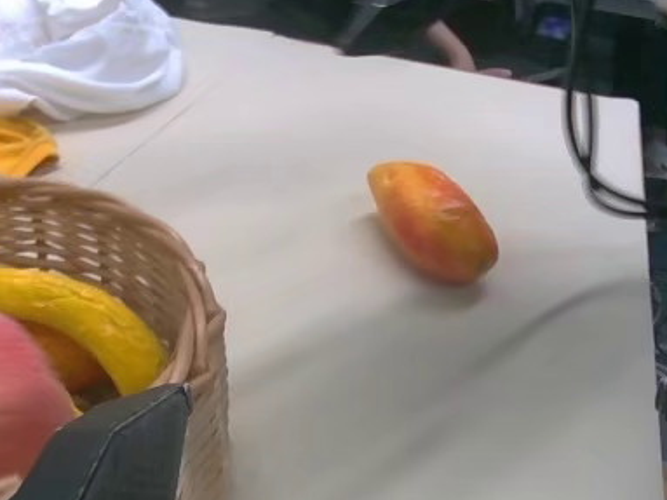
The mango at column 436, row 225 has a width of 0.055 metres.
The depth of the mango at column 436, row 225 is 0.420 metres.
